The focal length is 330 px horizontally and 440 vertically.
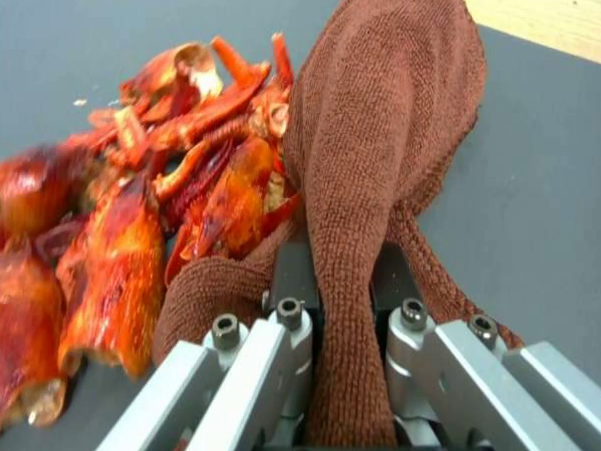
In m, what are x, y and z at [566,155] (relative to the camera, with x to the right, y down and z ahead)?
(0.158, -0.031, 0.187)

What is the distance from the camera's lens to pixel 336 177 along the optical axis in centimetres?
10.1

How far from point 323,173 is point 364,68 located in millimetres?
32

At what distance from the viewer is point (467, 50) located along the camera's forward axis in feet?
0.453

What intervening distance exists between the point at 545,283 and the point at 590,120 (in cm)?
9.7

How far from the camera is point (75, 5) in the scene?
224 millimetres

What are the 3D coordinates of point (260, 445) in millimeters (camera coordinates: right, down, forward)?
(-8, 33, 65)

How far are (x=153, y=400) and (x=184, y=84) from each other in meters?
0.123

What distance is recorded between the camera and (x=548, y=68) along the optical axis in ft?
0.706

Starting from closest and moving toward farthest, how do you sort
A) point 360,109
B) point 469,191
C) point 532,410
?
point 532,410
point 360,109
point 469,191

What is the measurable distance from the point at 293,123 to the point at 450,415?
0.103m

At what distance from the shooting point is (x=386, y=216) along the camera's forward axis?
0.103 meters

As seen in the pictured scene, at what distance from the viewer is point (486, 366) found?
6.5 cm

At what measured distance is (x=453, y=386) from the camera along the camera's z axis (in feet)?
0.226

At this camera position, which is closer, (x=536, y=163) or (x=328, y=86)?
(x=328, y=86)

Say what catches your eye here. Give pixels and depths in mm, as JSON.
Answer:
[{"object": "towel", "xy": [378, 139], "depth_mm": 104}]

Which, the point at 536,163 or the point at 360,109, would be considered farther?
the point at 536,163

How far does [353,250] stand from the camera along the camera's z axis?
94mm
